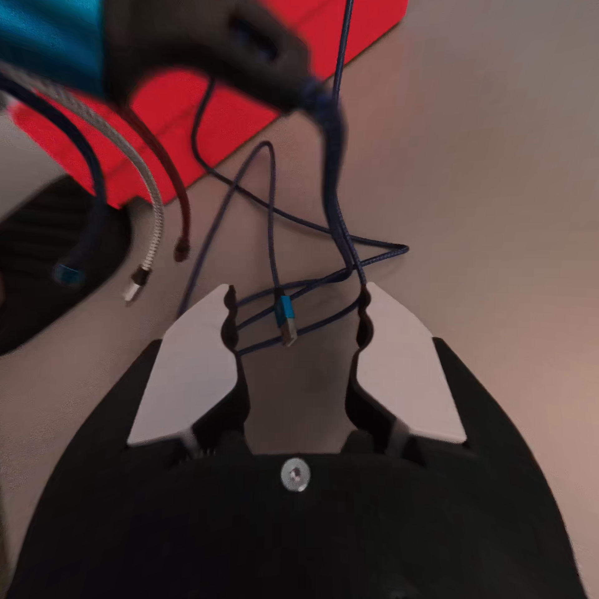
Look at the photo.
between the loose blue plug @ (285,316) and the surface at (86,341) which is further from camera The surface at (86,341)
With the surface at (170,589) as zero, what's the depth of the surface at (281,425), in cm? About 12.1 centimetres
Work out how far the red bin @ (190,111) is from the camera's viewpoint. In cm, please. About 17.1 centimetres
Between the surface at (86,341) and the surface at (329,193), what's the distance, in cm? About 23.2 centimetres
Given the surface at (203,271) and the surface at (329,193), return the one farther from the camera. The surface at (203,271)
How far is it from the red bin @ (190,111) over to the loose blue plug @ (285,316), in cm? About 15.4 centimetres
How much farther from the camera is the surface at (587,338) than the surface at (457,569), in cm? About 9.5 centimetres
Estimate, in the real 3D scene, the distance from the surface at (457,569) to the surface at (587,338). In cm, please. About 16.2 centimetres
